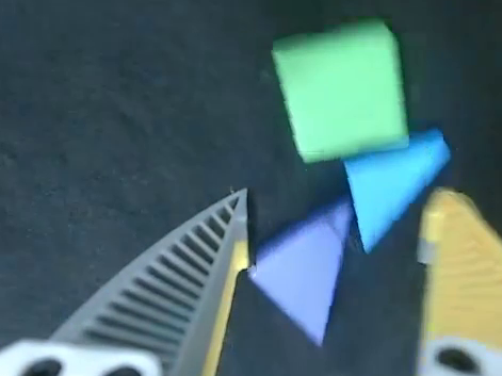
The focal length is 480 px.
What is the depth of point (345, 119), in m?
0.149
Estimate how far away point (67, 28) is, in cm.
14.4
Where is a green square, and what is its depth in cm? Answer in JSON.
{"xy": [340, 76], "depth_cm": 14.3}
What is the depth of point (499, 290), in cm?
9.0
